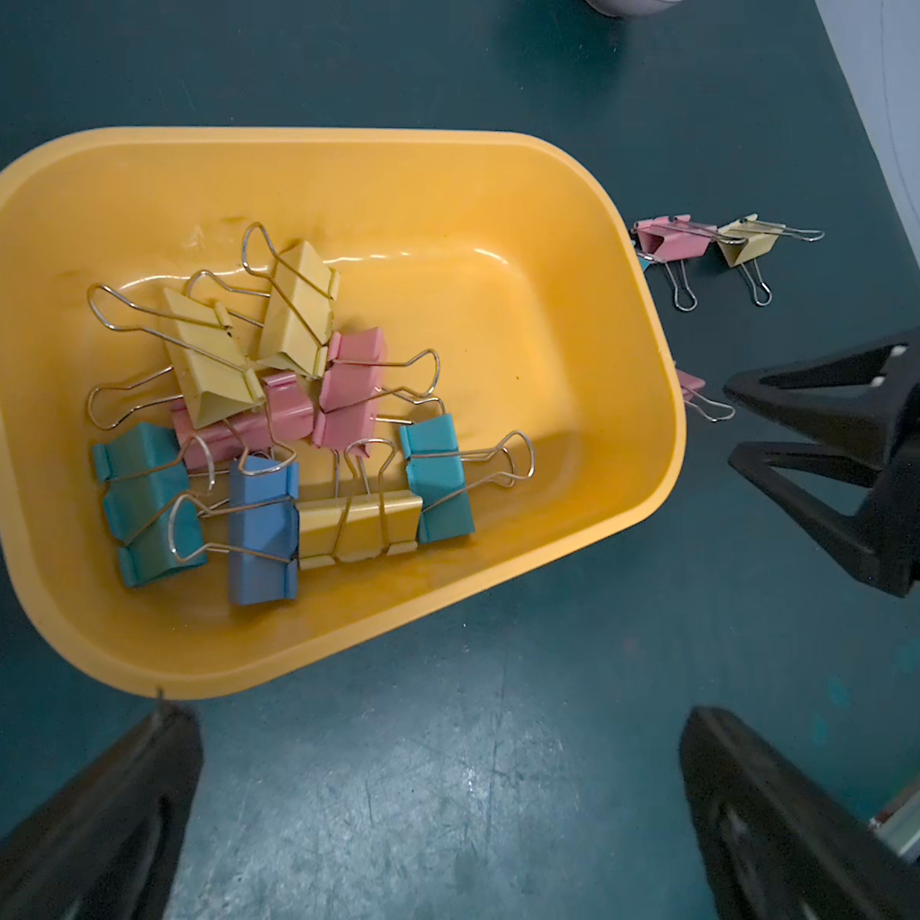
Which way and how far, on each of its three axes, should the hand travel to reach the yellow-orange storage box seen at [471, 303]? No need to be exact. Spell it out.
right by two centimetres / up by three centimetres / forward by twenty-one centimetres
